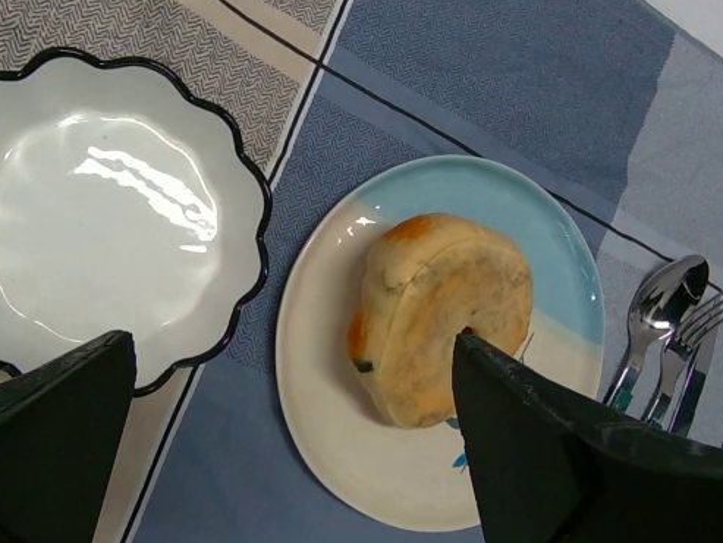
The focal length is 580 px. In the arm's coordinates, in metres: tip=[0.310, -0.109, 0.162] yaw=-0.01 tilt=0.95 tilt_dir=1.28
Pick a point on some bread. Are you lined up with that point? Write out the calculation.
Bread: pixel (445, 275)
Where the gripper would land if lowered straight down: (207, 320)
Error right in the picture ≈ 0.099 m
Error up in the picture ≈ 0.020 m
Picture right, in the arm's axes = (cos(yaw), sin(yaw)) = (cos(-0.01), sin(-0.01)) = (1.000, -0.010)
Picture up, in the arm's axes = (-sin(yaw), cos(yaw)) = (0.010, 1.000)
Move = error right × picture right + error up × picture up = 0.099 × (1.000, -0.010) + 0.020 × (0.010, 1.000) = (0.099, 0.019) m
Goal = tip + move = (0.310, -0.109) + (0.099, 0.019) = (0.409, -0.090) m
Length of the move = √(0.099² + 0.019²) = 0.101 m
Lined up (within 0.02 m)? 0.101 ≥ 0.02, so no
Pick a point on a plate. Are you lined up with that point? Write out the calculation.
Plate: pixel (90, 198)
Where the gripper would land if lowered straight down: (207, 320)
Error right in the picture ≈ -0.050 m
Error up in the picture ≈ 0.055 m
Picture right, in the arm's axes = (cos(yaw), sin(yaw)) = (cos(-0.01), sin(-0.01)) = (1.000, -0.010)
Picture up, in the arm's axes = (-sin(yaw), cos(yaw)) = (0.010, 1.000)
Move = error right × picture right + error up × picture up = -0.050 × (1.000, -0.010) + 0.055 × (0.010, 1.000) = (-0.049, 0.056) m
Goal = tip + move = (0.310, -0.109) + (-0.049, 0.056) = (0.261, -0.053) m
Length of the move = √((-0.049)² + 0.056²) = 0.074 m
Lined up (within 0.02 m)? 0.074 ≥ 0.02, so no
